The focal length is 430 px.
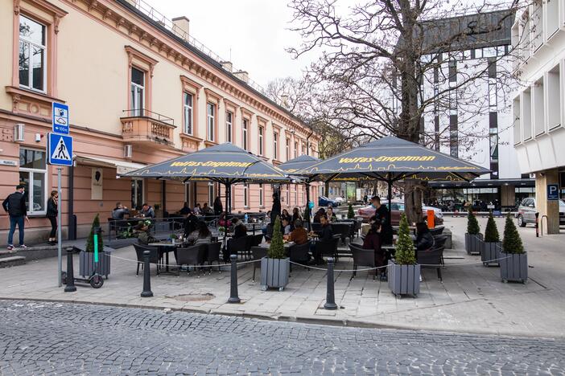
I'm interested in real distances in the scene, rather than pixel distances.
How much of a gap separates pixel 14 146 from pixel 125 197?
5641 mm

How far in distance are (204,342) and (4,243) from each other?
10.0 metres

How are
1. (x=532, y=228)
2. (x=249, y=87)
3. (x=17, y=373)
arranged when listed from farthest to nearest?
(x=249, y=87) > (x=532, y=228) > (x=17, y=373)

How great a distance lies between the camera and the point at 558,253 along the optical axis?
1384 centimetres

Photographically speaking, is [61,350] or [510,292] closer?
[61,350]

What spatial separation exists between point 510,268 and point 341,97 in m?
7.66

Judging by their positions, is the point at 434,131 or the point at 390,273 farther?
the point at 434,131

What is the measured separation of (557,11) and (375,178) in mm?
11254

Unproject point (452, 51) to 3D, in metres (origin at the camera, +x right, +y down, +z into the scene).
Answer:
(5.15, -4.13, 12.93)

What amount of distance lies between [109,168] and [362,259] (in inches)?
462

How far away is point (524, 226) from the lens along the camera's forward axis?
26.0 meters

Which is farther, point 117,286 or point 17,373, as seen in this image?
point 117,286

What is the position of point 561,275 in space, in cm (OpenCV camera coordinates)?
(645, 204, 987)

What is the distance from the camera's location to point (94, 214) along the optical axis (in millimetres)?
16250

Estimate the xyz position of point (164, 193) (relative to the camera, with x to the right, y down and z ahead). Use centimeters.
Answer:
(-574, 25, 2080)

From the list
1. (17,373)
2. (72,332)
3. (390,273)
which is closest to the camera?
(17,373)

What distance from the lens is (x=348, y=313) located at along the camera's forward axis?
6699 millimetres

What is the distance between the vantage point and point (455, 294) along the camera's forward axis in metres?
8.06

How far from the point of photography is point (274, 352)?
5078 millimetres

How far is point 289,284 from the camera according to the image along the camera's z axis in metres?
8.96

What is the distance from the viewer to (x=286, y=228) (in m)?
11.9

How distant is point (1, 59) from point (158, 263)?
27.3 feet

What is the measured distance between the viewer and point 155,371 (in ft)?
14.6
